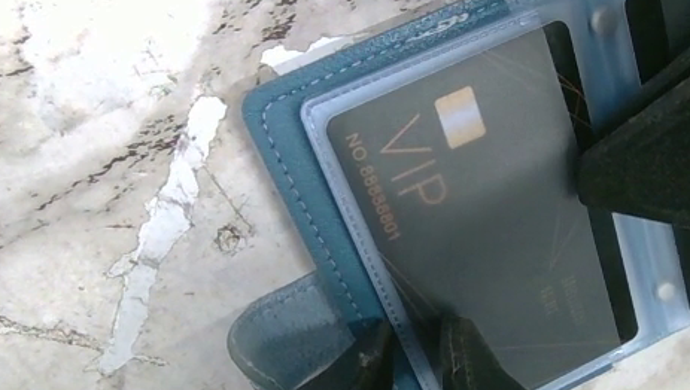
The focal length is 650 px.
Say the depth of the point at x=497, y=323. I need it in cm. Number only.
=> 14.7
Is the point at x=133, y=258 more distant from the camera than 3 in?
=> yes
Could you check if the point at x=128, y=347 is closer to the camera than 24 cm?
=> yes
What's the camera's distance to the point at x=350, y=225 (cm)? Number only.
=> 13.7
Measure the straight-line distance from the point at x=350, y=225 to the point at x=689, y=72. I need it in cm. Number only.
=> 7.5
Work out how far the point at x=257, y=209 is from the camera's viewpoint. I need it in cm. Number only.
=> 14.0
